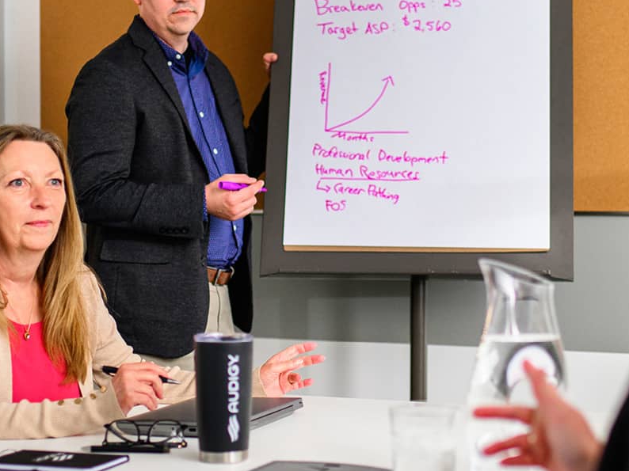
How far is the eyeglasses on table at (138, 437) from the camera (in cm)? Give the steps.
Endpoints: (91, 446), (183, 448)
Actual span ~ 12.1 cm
Apparent span = sqrt((183 - 91)**2 + (448 - 446)**2) = 92 px
Focal length ~ 1070 px
Depth = focal length * actual span / apparent span = 1070 * 12.1 / 92 = 140.7 cm
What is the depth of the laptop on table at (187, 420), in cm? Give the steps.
Endpoints: (119, 421), (293, 412)
Actual span ~ 24.5 cm
Apparent span = sqrt((293 - 119)**2 + (421 - 412)**2) = 174 px
Depth = focal length * actual span / apparent span = 1070 * 24.5 / 174 = 150.7 cm
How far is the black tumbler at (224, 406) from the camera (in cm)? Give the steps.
Endpoints: (223, 334), (223, 463)
Actual span ~ 15.1 cm
Apparent span = 463 - 334 = 129 px
Depth = focal length * actual span / apparent span = 1070 * 15.1 / 129 = 125.2 cm
